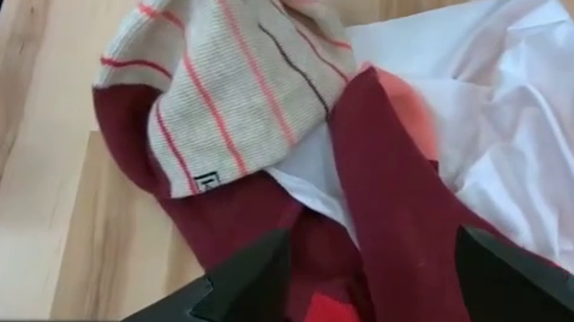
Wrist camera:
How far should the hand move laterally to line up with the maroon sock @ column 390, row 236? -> right: 0.4 inches
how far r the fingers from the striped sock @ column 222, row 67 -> 3.0 inches
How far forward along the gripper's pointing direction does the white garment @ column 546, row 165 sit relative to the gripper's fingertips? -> 1.6 inches
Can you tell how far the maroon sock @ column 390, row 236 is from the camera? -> 5.5 inches
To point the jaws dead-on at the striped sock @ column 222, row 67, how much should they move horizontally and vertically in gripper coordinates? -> left: 1.9 inches / up: 1.8 inches
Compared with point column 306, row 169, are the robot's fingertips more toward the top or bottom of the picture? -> bottom
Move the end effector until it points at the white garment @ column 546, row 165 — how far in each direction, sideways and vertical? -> right: 2.6 inches / up: 0.4 inches
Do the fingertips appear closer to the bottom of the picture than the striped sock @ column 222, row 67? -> yes
